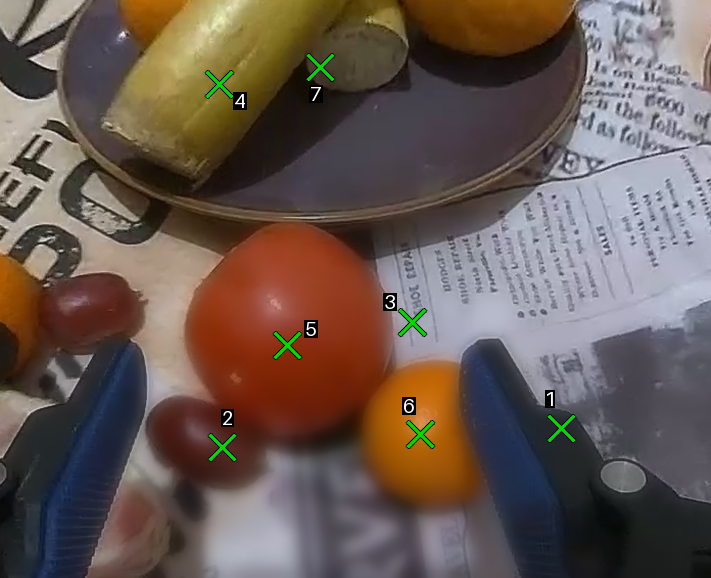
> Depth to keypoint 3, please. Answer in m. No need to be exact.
0.17
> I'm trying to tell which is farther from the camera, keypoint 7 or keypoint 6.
keypoint 7
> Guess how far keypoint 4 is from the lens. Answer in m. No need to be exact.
0.15
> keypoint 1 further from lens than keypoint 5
No.
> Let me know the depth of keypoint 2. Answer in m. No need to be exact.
0.14
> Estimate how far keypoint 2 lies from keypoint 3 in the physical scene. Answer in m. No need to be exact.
0.06
